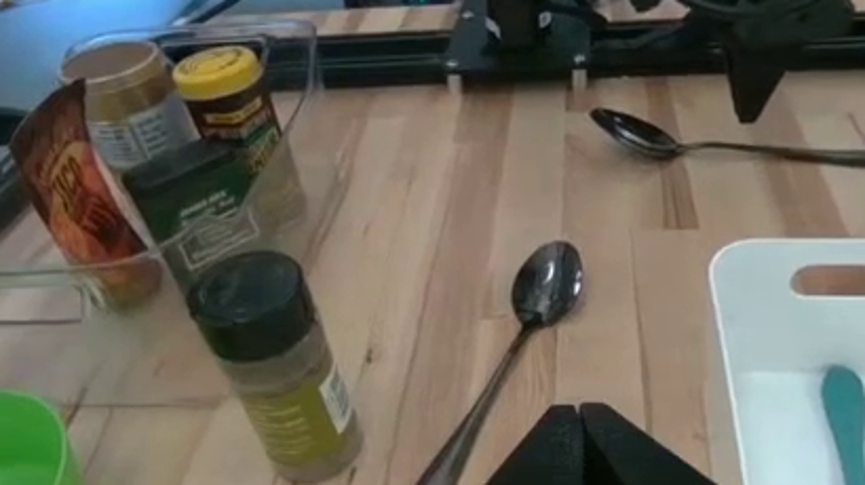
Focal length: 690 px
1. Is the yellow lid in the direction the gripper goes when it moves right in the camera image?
No
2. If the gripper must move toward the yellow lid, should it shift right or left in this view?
Left
